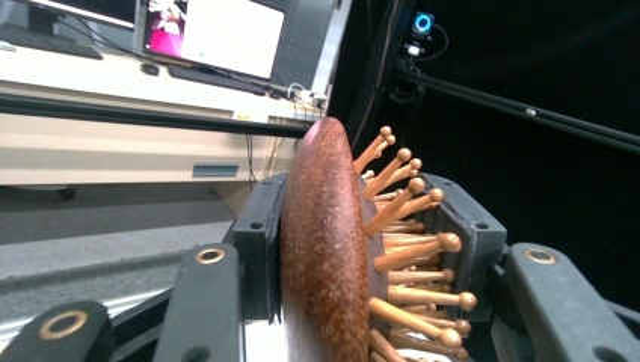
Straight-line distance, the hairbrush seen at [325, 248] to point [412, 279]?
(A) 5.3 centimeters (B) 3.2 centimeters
(B)
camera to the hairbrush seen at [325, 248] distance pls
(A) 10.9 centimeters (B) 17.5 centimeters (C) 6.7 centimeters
(C)
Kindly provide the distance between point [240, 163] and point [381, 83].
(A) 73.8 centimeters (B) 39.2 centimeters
(A)
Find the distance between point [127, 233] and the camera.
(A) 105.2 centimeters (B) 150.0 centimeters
(B)
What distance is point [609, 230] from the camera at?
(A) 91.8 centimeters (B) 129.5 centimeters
(A)
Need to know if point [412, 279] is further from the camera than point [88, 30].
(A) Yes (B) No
(B)
